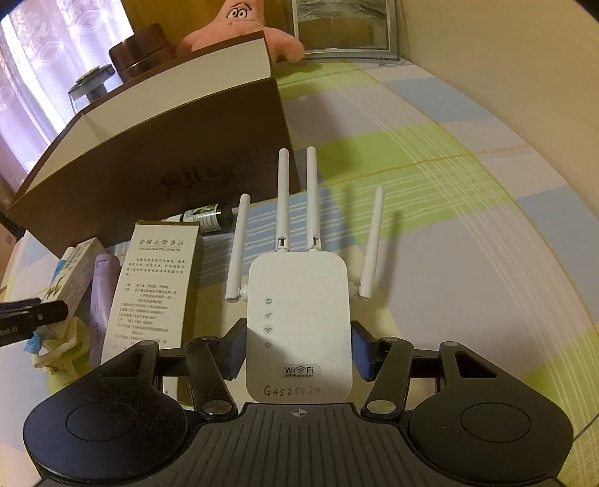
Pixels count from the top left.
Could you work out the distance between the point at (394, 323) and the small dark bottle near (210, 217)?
17.5 cm
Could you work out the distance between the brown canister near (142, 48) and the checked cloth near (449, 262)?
54.4 cm
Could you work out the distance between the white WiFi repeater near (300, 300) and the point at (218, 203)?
14.7 cm
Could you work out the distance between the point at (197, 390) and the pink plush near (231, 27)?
51.5 cm
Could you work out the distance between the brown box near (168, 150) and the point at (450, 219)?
24.7 cm
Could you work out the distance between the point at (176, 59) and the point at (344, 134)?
28.3 cm
